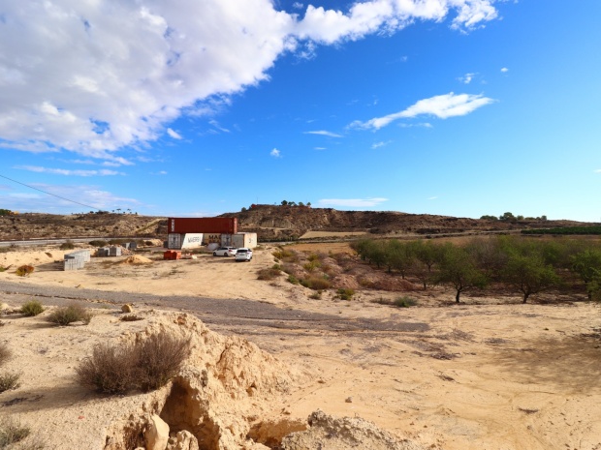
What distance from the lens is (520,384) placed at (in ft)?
38.3

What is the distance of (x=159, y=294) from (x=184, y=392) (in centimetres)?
1966

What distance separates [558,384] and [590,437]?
3706 mm

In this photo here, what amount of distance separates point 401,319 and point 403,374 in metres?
9.24

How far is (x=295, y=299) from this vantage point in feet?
87.1

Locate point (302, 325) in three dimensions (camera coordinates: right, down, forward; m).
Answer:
(0.13, 5.54, 18.54)

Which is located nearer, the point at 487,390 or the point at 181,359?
the point at 181,359

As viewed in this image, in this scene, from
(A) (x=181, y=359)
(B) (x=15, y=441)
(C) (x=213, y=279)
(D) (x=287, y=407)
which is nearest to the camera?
(B) (x=15, y=441)

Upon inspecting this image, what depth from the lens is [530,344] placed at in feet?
54.2

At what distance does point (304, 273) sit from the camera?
3646 cm

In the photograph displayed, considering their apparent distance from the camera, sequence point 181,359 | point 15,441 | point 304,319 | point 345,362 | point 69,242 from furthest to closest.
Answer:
point 69,242, point 304,319, point 345,362, point 181,359, point 15,441

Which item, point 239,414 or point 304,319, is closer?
point 239,414

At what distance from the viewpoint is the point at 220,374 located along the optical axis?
29.8ft

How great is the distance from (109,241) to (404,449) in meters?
66.5

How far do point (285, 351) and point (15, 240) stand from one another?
69857 millimetres

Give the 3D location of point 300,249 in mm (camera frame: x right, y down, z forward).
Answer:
(97, 4740, 64993)

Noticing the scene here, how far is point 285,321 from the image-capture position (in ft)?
63.0

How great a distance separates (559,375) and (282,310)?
14.7 m

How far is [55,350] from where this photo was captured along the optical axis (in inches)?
335

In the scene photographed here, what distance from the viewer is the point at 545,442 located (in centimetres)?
830

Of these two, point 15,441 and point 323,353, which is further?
point 323,353

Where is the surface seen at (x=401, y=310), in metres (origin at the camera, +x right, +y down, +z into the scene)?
(7.29, 6.17, 24.36)

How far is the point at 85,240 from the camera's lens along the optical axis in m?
62.3
